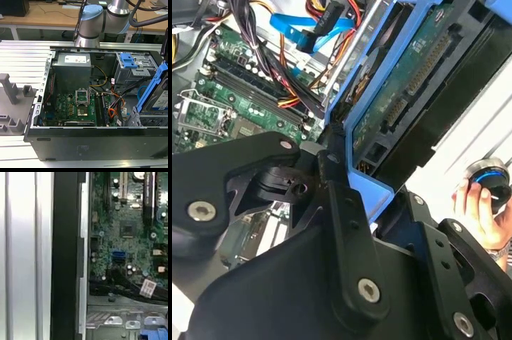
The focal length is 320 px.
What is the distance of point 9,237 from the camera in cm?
44.7

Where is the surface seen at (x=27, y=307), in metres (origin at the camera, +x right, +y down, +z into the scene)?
(-0.073, 0.069, 0.436)

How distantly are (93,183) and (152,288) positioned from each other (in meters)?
0.169

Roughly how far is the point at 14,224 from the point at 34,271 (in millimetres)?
67

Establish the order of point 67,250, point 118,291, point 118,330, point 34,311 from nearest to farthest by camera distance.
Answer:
point 67,250 → point 118,291 → point 118,330 → point 34,311

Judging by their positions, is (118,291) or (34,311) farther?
(34,311)

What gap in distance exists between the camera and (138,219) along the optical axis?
1.322 ft

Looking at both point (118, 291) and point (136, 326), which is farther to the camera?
point (118, 291)

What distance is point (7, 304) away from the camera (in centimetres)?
44.1

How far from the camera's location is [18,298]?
1.441 ft

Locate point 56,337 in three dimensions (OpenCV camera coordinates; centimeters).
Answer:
(-2.1, 6.3, 24.8)

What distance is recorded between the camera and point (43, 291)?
435 millimetres

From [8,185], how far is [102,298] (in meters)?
0.197

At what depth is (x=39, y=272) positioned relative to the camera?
438 mm

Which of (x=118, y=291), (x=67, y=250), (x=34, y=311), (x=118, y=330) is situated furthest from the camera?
(x=34, y=311)

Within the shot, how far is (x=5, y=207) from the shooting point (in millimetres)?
451

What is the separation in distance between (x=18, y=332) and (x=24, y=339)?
0.042 feet

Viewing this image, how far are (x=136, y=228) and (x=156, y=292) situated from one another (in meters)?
0.111

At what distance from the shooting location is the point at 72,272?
251 mm

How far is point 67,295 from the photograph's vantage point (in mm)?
249

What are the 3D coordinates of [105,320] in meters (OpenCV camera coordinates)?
(0.018, 0.055, 0.267)

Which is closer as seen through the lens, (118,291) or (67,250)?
(67,250)

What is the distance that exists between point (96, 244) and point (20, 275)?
11.4cm
